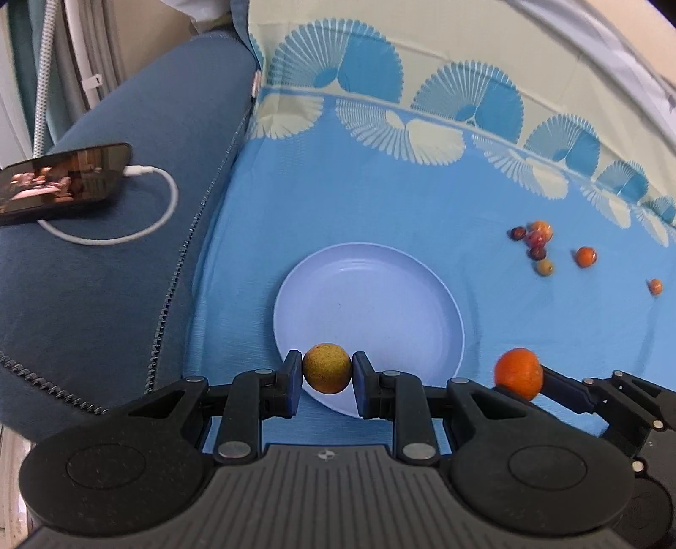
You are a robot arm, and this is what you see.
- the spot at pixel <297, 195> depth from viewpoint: 432mm
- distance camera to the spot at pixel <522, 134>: 574mm
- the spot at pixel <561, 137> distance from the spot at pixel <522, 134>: 122mm
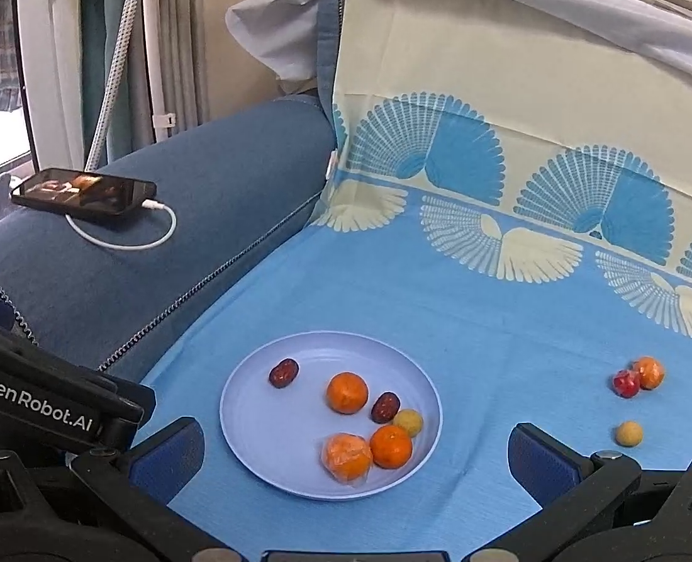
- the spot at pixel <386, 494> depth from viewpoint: 355mm
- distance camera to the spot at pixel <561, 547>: 57mm
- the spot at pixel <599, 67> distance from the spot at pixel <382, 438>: 631mm
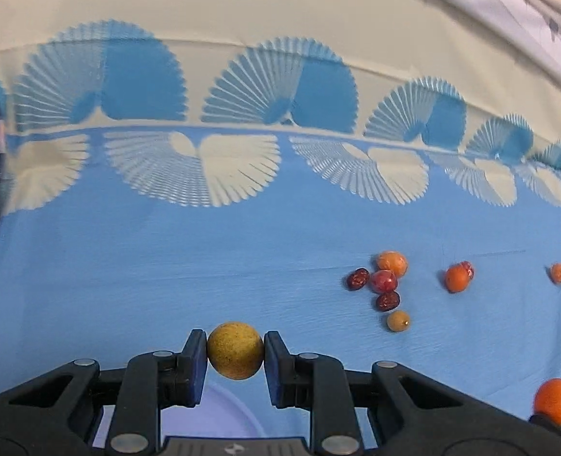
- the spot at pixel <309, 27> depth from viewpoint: 503mm
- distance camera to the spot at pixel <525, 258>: 565mm
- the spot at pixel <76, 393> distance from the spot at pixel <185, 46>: 504mm
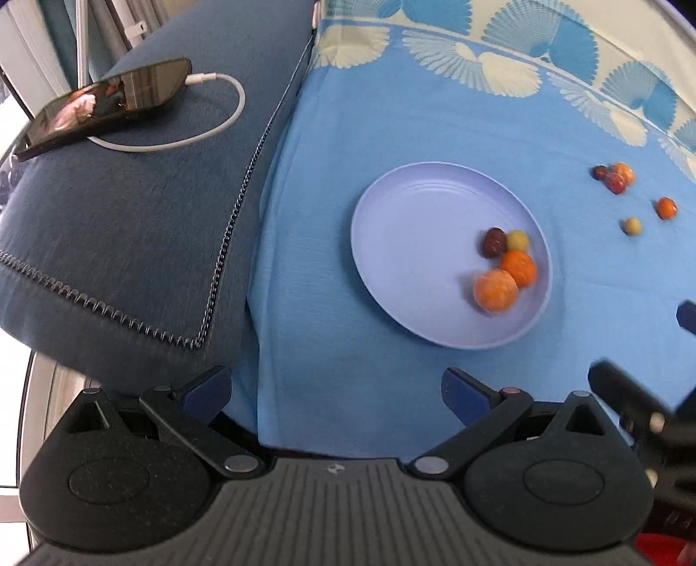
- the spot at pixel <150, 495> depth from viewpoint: 44mm
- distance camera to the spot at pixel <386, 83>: 420mm
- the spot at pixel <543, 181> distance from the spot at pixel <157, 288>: 436mm
